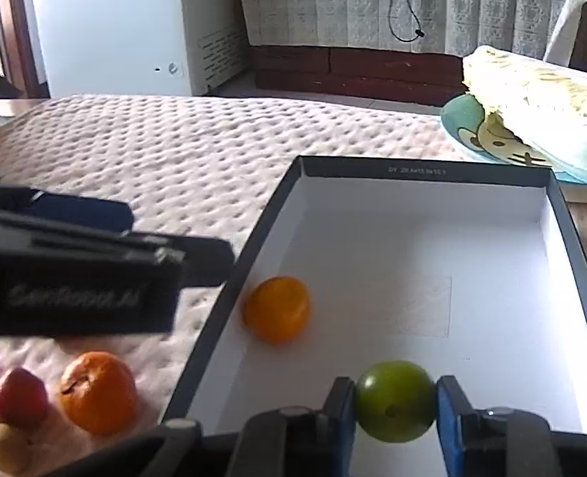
[request] Estimate how far from the lens the smooth round green fruit at x=395, y=401 is.
[reply] 13.1 centimeters
[request] What's the depth of the orange fruit at x=278, y=309 in this frame?
[reply] 25.4 centimeters
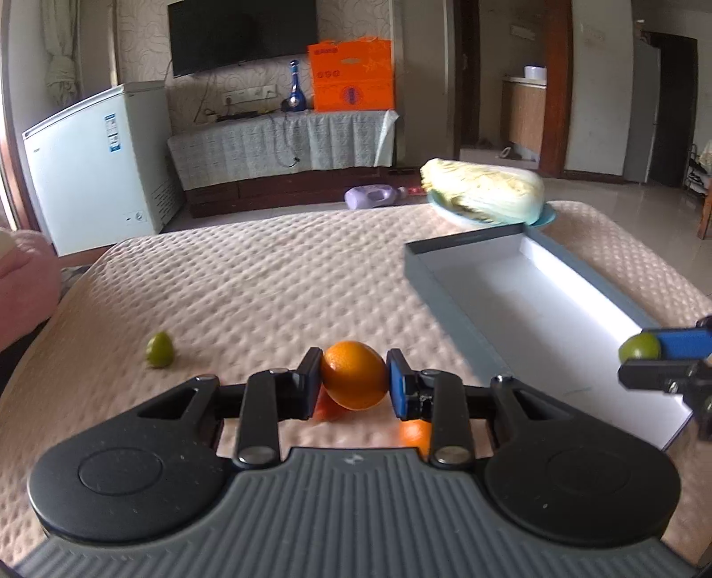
[request] Estimate how far from the lens the blue plate at x=548, y=218 is.
[reply] 42.8 centimeters
[request] What's the depth of the white freezer at x=94, y=160 in this frame?
[reply] 124.9 centimeters
